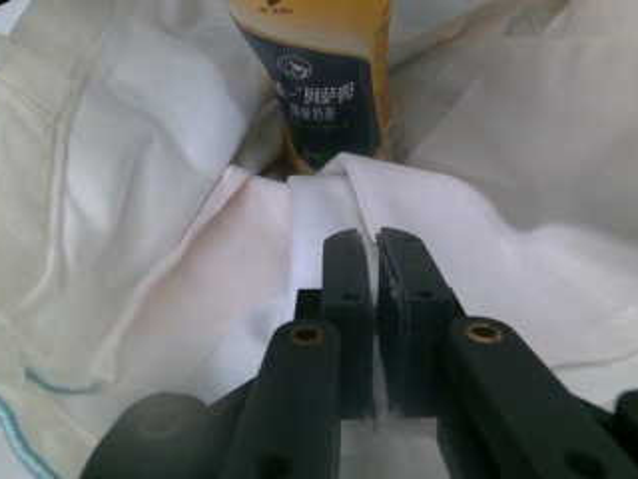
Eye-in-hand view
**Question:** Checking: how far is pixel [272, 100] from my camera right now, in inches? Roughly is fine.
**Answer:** 8

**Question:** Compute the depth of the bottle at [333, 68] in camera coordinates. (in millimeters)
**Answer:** 155

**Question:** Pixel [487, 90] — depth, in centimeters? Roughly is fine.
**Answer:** 22

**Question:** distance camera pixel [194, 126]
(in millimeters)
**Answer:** 189

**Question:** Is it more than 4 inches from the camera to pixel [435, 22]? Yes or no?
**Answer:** Yes

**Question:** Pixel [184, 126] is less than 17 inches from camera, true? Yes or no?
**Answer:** Yes

